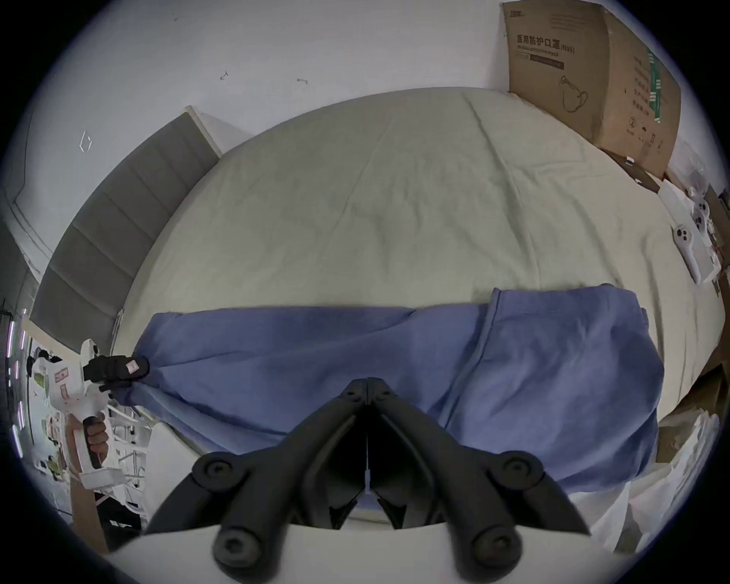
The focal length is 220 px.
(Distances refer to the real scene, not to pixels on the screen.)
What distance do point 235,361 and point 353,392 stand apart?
170mm

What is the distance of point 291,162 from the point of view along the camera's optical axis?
1.356ft

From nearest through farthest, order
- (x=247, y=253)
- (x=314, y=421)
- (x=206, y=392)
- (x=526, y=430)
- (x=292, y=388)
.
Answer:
(x=314, y=421)
(x=526, y=430)
(x=292, y=388)
(x=206, y=392)
(x=247, y=253)

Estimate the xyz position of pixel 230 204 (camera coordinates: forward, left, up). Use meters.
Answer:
(0.399, 0.302, 0.197)

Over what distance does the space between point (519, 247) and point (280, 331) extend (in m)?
0.256

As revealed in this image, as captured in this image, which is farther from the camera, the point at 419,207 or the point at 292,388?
the point at 419,207

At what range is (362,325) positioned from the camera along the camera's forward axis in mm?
178

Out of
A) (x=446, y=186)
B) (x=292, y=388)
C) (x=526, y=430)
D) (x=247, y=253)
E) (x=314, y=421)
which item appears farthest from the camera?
(x=247, y=253)

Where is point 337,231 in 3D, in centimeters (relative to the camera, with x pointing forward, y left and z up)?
(25.3, 3.3, 7.3)

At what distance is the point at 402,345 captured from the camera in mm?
156

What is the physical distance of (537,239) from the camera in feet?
0.589

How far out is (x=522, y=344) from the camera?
0.132m

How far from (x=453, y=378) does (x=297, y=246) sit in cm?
22.6

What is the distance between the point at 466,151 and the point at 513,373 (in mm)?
340

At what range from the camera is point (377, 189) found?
276mm

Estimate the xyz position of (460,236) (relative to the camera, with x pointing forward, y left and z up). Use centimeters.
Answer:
(20.5, -9.9, 5.8)

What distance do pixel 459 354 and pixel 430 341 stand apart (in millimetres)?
24

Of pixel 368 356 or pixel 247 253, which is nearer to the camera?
pixel 368 356

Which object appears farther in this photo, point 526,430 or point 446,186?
point 446,186

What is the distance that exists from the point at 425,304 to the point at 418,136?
35.6 cm

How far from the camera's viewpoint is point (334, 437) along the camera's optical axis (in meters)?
0.061

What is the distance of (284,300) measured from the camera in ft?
0.729

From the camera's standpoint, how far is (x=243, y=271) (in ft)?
0.874
